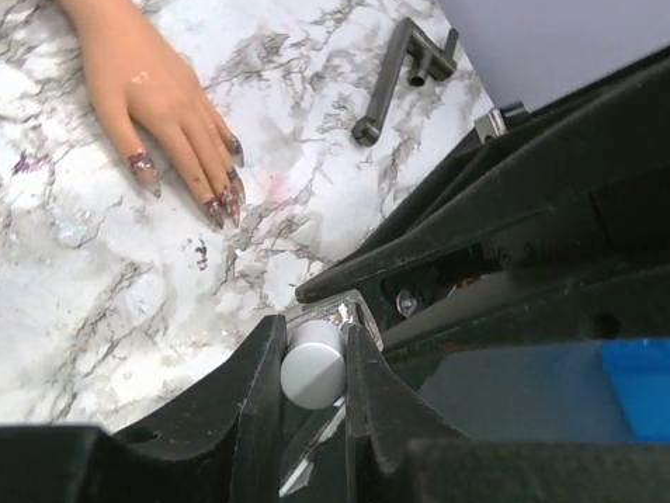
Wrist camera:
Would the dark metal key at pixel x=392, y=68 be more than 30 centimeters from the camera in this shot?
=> yes
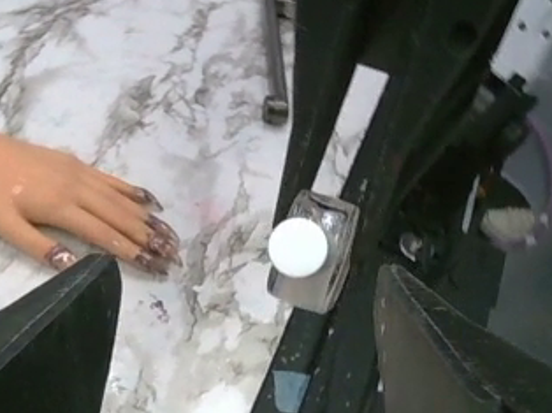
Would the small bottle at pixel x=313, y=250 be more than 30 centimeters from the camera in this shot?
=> no
